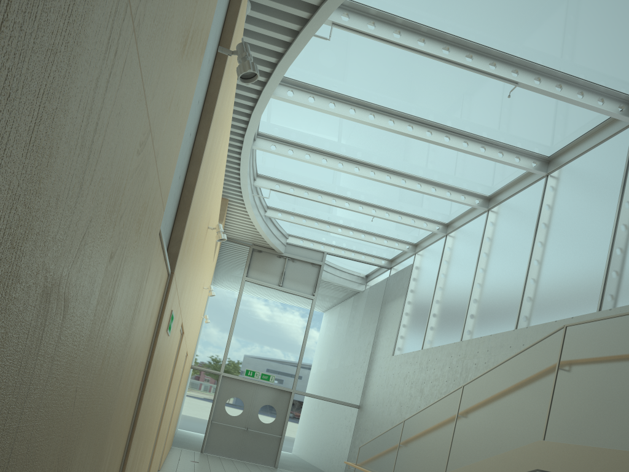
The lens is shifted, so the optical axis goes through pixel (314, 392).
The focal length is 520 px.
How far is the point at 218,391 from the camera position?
1378cm

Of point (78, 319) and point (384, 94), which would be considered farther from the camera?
point (384, 94)

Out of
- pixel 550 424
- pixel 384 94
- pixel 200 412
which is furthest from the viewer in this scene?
pixel 200 412

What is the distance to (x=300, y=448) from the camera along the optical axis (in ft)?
46.6

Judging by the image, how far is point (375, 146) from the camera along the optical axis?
864cm

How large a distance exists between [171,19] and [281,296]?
507 inches

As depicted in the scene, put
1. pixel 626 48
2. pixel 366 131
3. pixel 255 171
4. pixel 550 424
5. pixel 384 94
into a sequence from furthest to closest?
pixel 255 171, pixel 366 131, pixel 384 94, pixel 626 48, pixel 550 424

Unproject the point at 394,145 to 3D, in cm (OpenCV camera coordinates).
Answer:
(130, -402, 852)

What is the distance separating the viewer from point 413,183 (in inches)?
375

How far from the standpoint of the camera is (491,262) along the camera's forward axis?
30.5ft

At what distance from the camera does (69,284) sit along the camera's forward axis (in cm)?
104

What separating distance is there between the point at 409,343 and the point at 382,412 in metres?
1.81

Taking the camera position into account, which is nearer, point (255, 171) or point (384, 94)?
point (384, 94)

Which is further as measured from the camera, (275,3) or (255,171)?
(255,171)

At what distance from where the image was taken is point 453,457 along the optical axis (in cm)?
578

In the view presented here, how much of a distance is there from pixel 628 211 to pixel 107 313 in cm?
680

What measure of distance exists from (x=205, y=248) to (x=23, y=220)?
18.5 feet

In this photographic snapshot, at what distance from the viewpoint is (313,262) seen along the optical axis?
14.3 m

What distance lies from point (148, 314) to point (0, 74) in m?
2.13

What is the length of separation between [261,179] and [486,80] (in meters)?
5.22

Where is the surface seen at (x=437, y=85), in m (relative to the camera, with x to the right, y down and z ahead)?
(1.60, -3.99, 6.78)

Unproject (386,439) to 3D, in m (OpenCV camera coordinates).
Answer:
(1.08, 0.70, 7.84)

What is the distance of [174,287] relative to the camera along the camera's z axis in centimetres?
334
